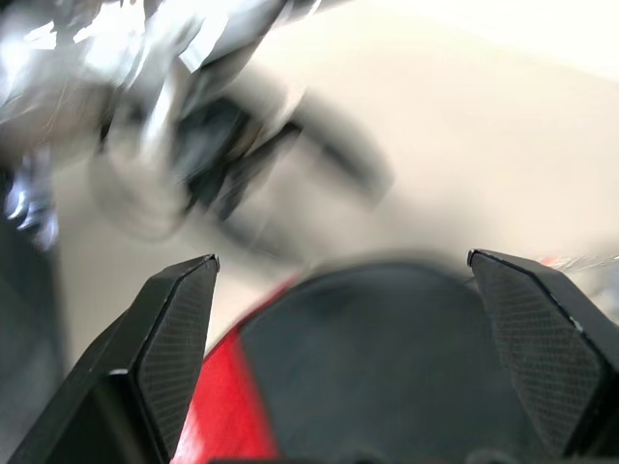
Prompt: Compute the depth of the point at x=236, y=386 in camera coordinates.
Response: 0.230 meters, roughly.

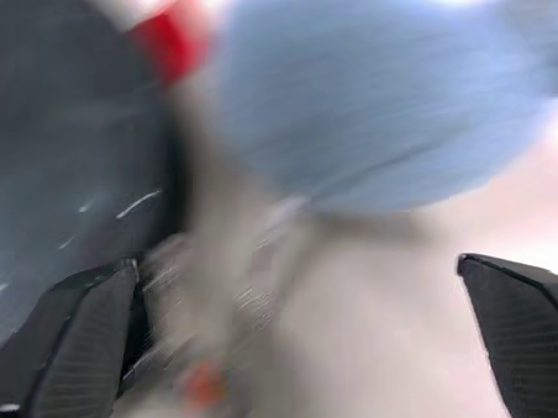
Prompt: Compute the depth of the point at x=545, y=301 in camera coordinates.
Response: 0.079 meters, roughly.

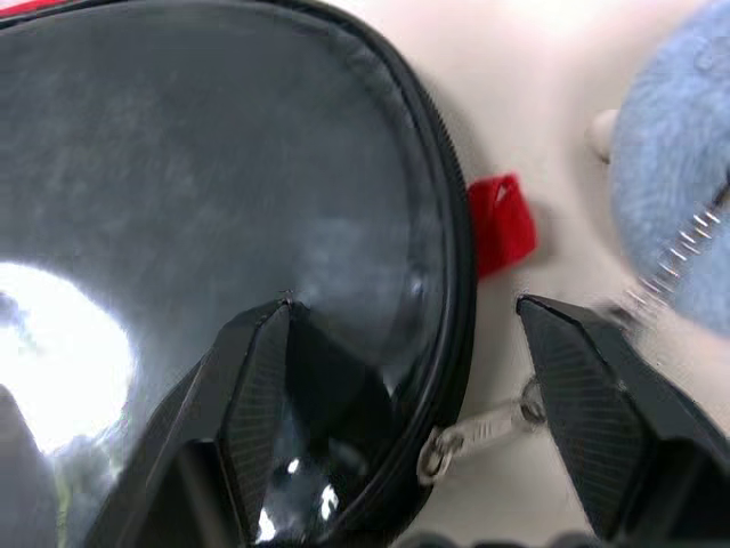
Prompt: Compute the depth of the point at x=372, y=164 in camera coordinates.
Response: 0.108 meters, roughly.

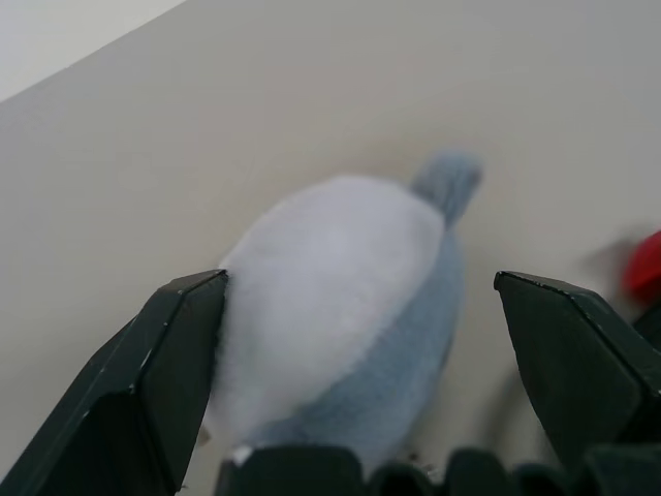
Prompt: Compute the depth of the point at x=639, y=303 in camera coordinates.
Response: 0.126 meters, roughly.

